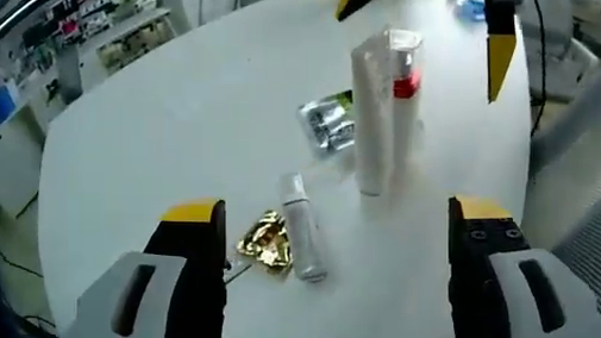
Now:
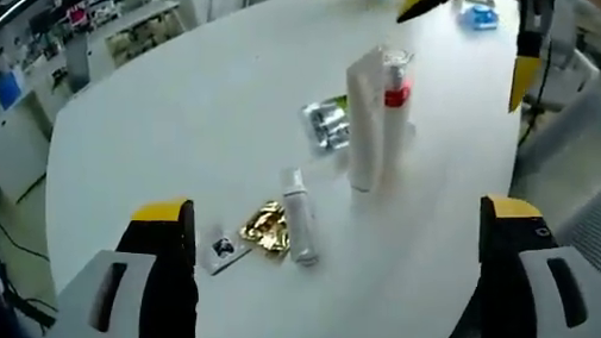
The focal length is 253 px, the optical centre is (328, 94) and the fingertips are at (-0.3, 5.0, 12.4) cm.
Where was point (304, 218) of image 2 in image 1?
[308, 229]
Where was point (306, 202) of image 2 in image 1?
[309, 211]
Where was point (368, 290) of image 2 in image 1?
[383, 306]
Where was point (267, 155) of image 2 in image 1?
[263, 160]
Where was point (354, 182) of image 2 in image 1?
[361, 186]
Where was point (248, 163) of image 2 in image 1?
[243, 170]
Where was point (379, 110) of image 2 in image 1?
[387, 101]
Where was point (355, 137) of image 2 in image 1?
[362, 133]
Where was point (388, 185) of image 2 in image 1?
[399, 187]
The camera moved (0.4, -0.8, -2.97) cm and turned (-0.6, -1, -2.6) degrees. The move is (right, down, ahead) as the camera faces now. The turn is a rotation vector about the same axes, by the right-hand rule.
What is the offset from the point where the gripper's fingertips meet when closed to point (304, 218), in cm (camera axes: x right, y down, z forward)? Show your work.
Same point in image 1: (308, 229)
Lens distortion: too large to triangulate
Estimated depth ≈ 24.0 cm
Right of the camera ≈ -2.5 cm
Down from the camera ≈ 12.9 cm
Offset = (right, down, depth) − fingertips = (-2.5, 12.9, 24.0) − (-0.3, 5.0, 12.4) = (-2.2, 7.9, 11.6) cm
Is that point where the fingertips would close? no
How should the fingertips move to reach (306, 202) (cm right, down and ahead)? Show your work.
Same point in image 1: (309, 211)
Lens distortion: small
With the camera's turn undone = (309, 211) rotated by (0.6, 1, 2.6) degrees = (308, 207)
Disparity in y = 207 − 202 = 5 px, too small to triangulate
Estimated depth ≈ 26.3 cm
Right of the camera ≈ -2.5 cm
Down from the camera ≈ 12.1 cm
Offset = (right, down, depth) − fingertips = (-2.5, 12.1, 26.3) − (-0.3, 5.0, 12.4) = (-2.2, 7.1, 13.9) cm
Is that point where the fingertips would close? no
